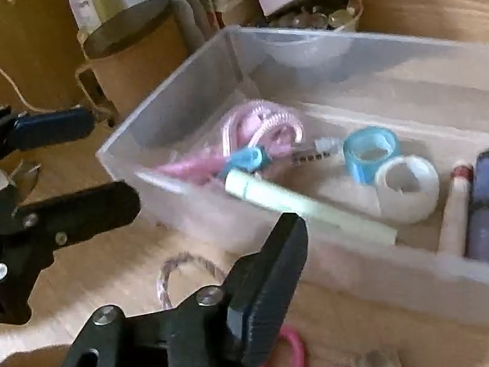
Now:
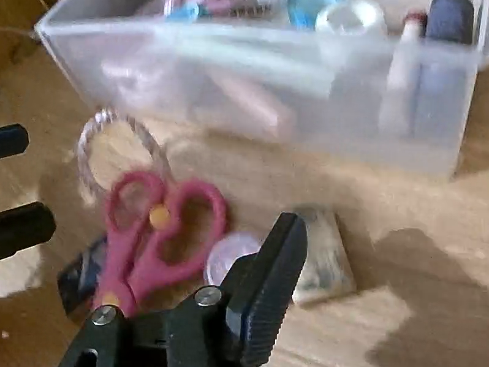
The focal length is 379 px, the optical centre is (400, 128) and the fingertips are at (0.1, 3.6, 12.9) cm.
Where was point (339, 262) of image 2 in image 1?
out of view
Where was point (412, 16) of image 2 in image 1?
[459, 171]
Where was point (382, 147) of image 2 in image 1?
[436, 298]
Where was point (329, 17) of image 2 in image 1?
[387, 176]
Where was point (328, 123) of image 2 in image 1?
[390, 276]
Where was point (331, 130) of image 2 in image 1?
[393, 282]
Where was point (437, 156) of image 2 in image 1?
[483, 306]
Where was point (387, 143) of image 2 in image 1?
[441, 294]
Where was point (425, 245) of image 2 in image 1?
out of view
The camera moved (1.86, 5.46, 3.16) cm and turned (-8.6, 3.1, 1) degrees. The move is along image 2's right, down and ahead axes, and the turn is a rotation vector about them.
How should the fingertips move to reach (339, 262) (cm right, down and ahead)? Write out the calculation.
Match in image 1: out of view, so can't triangulate
Depth by eye ≈ 13.3 cm
Right of the camera ≈ -2.3 cm
Down from the camera ≈ 4.9 cm
Offset = (right, down, depth) - fingertips = (-2.3, 4.9, 13.3) - (0.1, 3.6, 12.9) = (-2.4, 1.3, 0.4) cm
Is that point where the fingertips would close? maybe
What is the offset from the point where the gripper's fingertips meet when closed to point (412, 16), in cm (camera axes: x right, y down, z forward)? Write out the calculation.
Match in image 1: (459, 171)
Lens distortion: small
Without the rotation = (459, 171) rotated by (8.6, -3.1, -1) degrees = (438, 113)
Parallax in y = 113 - 16 = 97 px
Pixels from centre = 113 - 128 = -15 px
Depth = (focal length · move down - pixels from centre · move ahead) / parallax = (379 · 5.46 - (-15) · 3.16) / 97 = (2069.34 - (-47.4)) / 97 = 2116.74 / 97 = 21.8 cm
Right of the camera ≈ 0.7 cm
Down from the camera ≈ -6.7 cm
Offset = (right, down, depth) - fingertips = (0.7, -6.7, 21.8) - (0.1, 3.6, 12.9) = (0.6, -10.3, 8.9) cm
Is that point where the fingertips would close? no
